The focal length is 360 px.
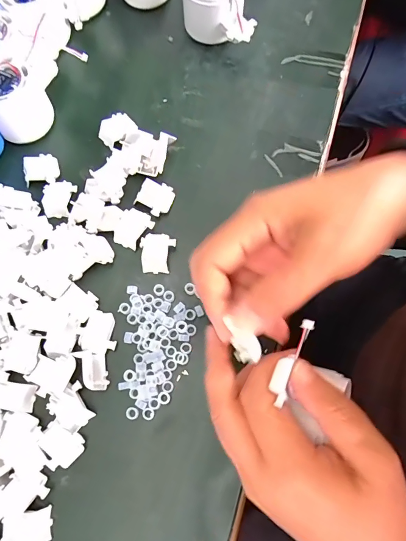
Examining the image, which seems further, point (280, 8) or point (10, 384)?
point (280, 8)

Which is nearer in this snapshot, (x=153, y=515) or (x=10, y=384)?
(x=153, y=515)

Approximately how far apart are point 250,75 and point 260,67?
12mm

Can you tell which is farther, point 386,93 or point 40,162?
point 386,93

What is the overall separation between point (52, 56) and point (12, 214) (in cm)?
16.7

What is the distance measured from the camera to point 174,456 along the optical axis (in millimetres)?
256

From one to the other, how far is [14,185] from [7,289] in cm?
11.2

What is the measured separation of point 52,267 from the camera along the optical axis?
0.292 meters

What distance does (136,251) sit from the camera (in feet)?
1.009

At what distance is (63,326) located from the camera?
28.1 centimetres

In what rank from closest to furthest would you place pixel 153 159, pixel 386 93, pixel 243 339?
1. pixel 243 339
2. pixel 153 159
3. pixel 386 93

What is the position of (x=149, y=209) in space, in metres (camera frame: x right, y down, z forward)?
(-0.048, -0.053, 0.318)

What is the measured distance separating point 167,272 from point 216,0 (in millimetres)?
251

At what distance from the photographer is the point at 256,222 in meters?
0.202

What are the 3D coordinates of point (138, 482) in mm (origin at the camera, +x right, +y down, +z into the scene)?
(-47, 154, 251)

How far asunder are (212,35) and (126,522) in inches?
17.02

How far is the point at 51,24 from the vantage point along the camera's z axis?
354 millimetres

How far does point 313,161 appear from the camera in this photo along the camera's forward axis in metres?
0.335

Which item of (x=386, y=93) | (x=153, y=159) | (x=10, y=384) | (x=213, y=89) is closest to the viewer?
(x=10, y=384)

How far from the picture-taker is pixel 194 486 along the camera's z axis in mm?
249

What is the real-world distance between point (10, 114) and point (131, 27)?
17.7cm

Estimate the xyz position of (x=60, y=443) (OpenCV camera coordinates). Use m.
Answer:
(-0.104, 0.127, 0.250)

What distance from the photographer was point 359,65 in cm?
61.5
